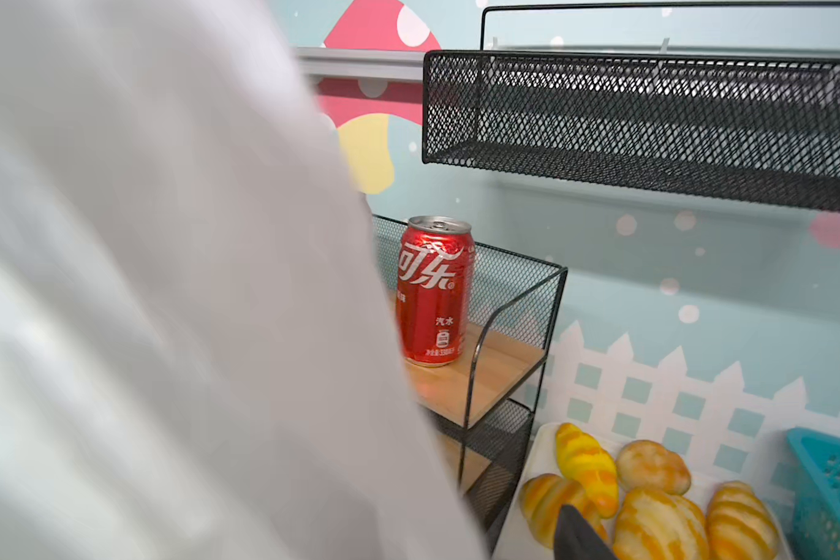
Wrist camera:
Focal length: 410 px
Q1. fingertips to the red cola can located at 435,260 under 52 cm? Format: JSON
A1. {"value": true}

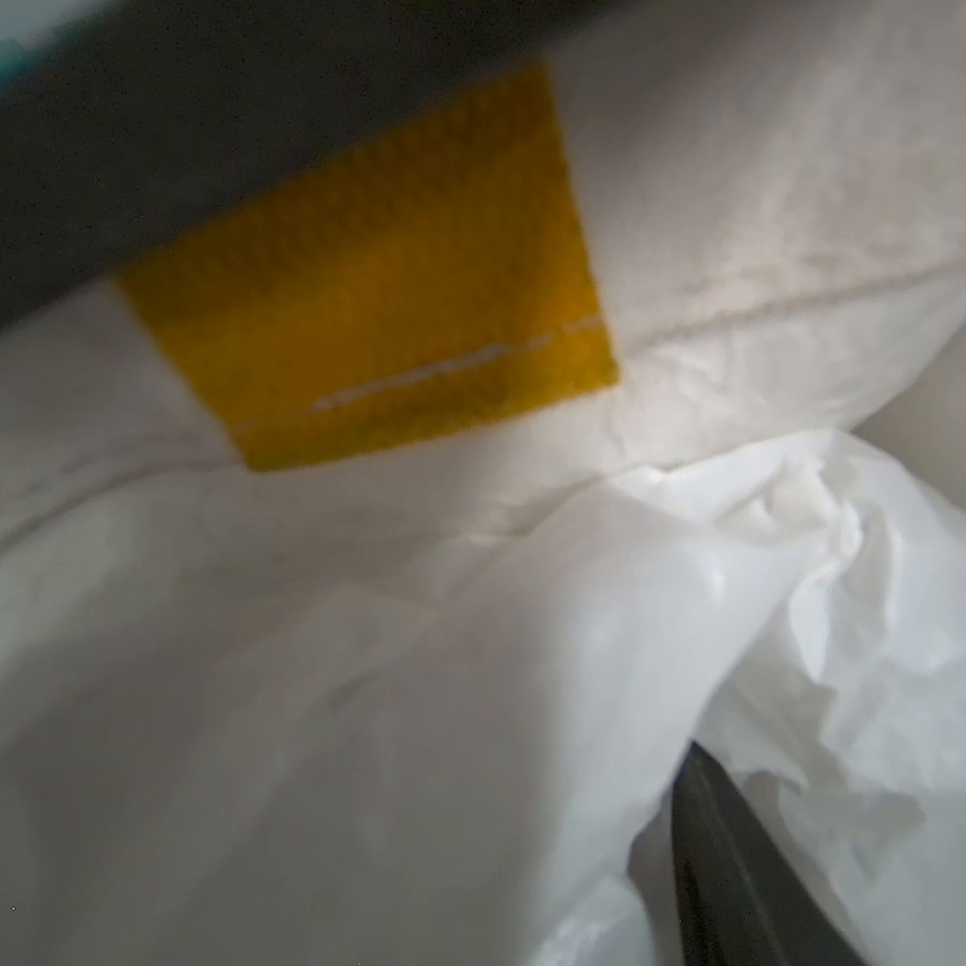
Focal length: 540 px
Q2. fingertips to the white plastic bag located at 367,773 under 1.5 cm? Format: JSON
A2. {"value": false}

